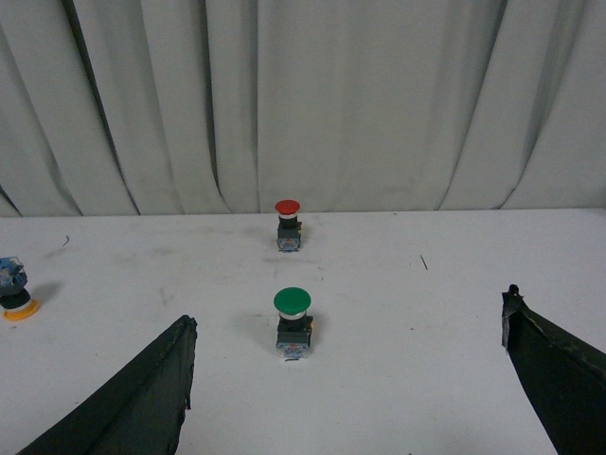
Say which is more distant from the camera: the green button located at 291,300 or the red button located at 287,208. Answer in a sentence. The red button, it's more distant.
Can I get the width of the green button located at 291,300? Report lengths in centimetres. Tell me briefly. Somewhere near 3.6 cm.
